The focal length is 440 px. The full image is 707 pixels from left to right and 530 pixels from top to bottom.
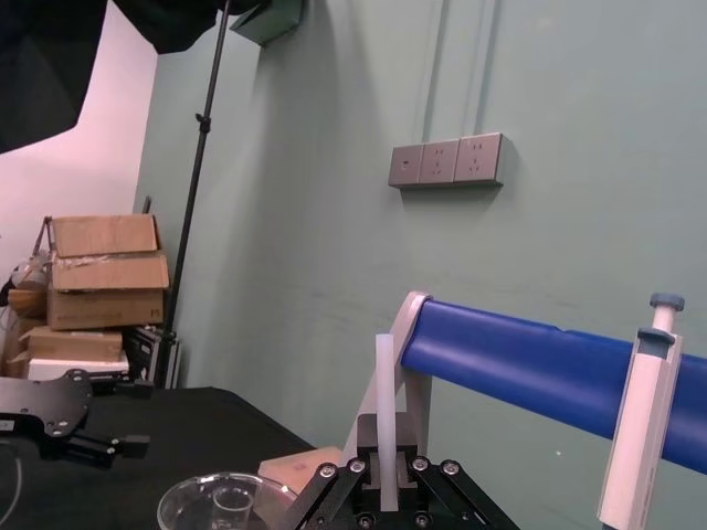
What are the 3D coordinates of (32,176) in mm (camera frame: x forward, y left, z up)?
(2074, 1566, 463)

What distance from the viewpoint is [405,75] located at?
39.30 inches

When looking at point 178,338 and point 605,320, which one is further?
point 178,338

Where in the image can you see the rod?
(386,410)

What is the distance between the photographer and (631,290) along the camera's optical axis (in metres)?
0.633

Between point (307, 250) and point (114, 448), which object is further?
point (307, 250)

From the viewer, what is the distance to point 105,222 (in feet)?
5.459

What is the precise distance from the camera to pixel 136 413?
68.1 cm

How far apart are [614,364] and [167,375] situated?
1649mm

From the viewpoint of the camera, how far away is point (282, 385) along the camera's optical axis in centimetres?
121.9

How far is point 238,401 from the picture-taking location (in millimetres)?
815

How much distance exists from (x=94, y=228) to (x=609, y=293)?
1708 millimetres

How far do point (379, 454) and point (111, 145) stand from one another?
259.6 cm

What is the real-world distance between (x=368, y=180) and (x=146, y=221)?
1.118 metres

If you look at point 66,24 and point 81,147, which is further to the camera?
point 81,147

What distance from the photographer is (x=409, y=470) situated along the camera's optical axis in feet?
0.473

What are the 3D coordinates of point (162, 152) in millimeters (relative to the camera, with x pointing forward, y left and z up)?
(2154, 971, 594)

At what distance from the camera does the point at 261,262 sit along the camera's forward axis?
135.9 centimetres
